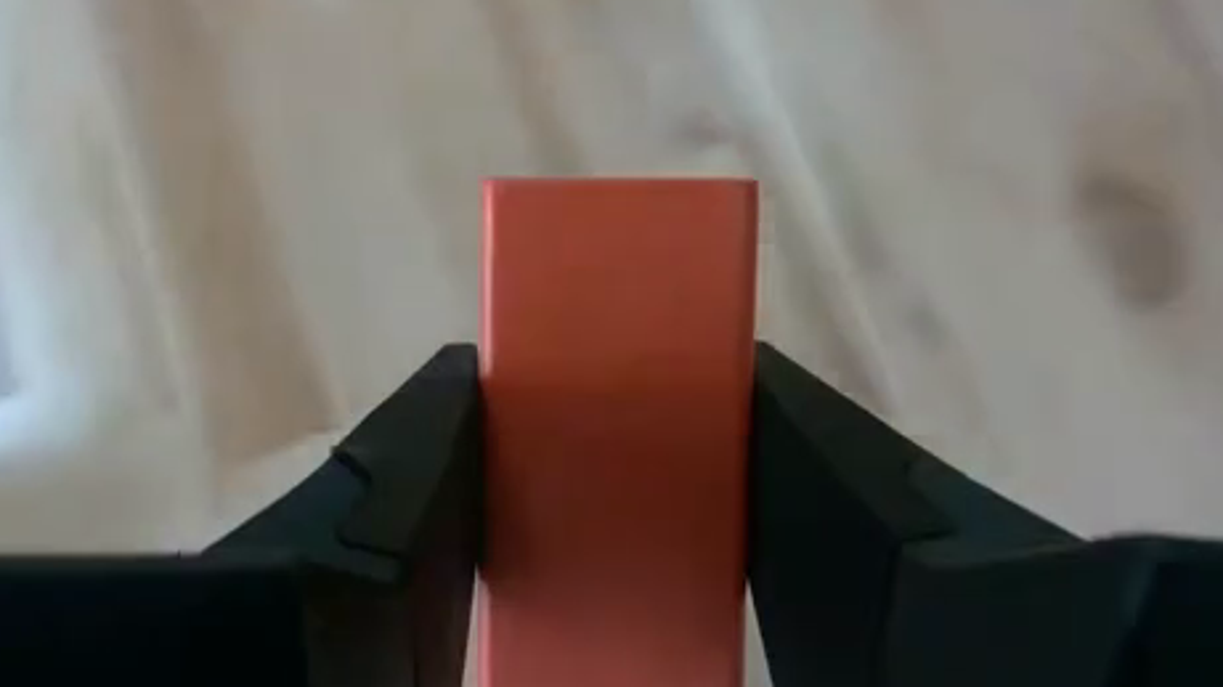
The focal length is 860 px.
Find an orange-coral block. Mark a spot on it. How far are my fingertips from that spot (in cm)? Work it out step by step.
Where the fingertips would meet: pixel (605, 391), depth ~ 11.0 cm
Orange-coral block: pixel (619, 367), depth ~ 8.8 cm
Forward = object depth - fingertip depth = 8.8 - 11.0 = -2.2 cm
Right of the fingertips ~ -0.1 cm
Down from the fingertips ~ -0.6 cm
Total distance = sqrt(forward**2 + right**2 + down**2) = sqrt((-2.2)**2 + (-0.1)**2 + (-0.6)**2) = 2.3 cm
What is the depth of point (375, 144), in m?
0.23
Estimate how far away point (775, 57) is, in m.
0.20
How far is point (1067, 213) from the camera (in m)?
0.19
